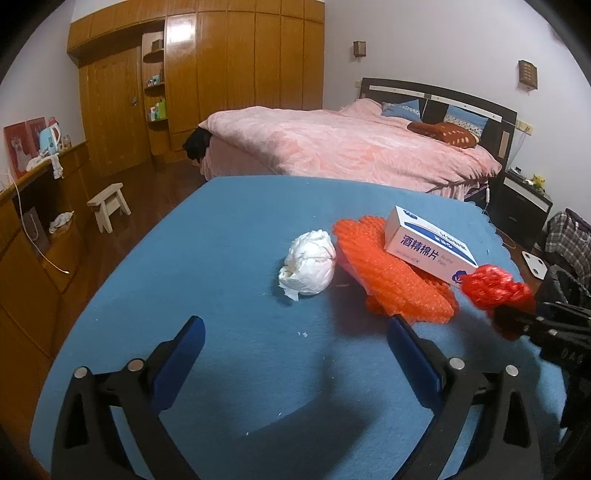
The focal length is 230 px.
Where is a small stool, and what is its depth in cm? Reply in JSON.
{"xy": [109, 205], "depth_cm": 118.6}
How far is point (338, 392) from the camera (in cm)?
13.3
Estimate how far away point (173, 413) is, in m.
0.111
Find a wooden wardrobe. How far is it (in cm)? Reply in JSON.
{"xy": [222, 73], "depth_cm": 204.7}
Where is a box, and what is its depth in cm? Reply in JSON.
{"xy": [428, 243], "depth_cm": 18.0}
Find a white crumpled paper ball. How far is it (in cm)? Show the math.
Position in the image: (310, 263)
Edges: (294, 300), (324, 230)
Apparent span = sqrt((324 - 294)^2 + (300 - 230)^2) = 76 px
True span ≈ 6.5 cm
Depth = focal length * true span / apparent span = 230 * 6.5 / 76 = 19.7 cm
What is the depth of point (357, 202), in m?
0.357
